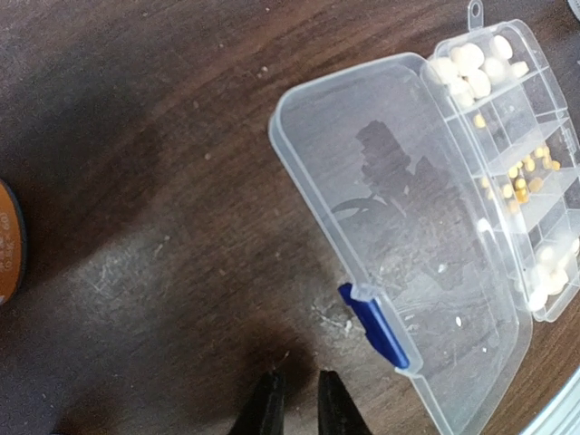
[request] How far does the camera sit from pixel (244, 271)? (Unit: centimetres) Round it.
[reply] 10 centimetres.
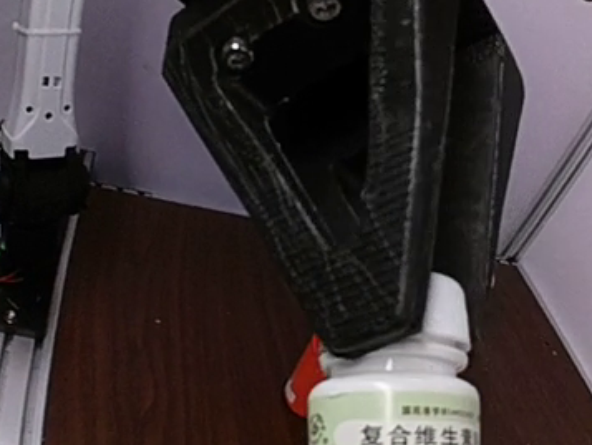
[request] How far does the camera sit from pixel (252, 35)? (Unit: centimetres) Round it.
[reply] 11 centimetres.
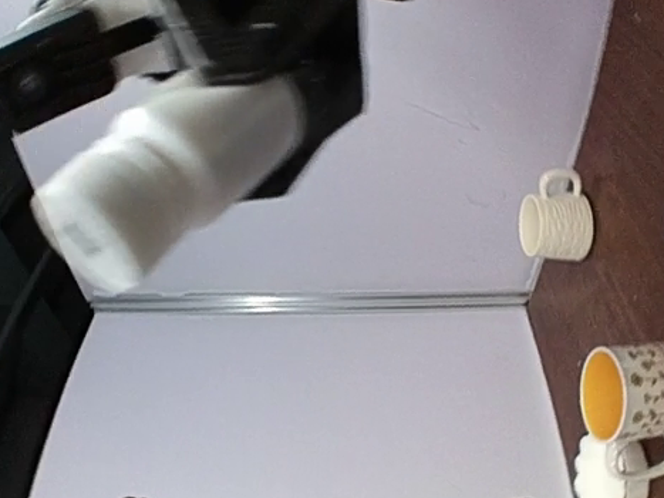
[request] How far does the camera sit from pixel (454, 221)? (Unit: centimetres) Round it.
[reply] 84 centimetres.
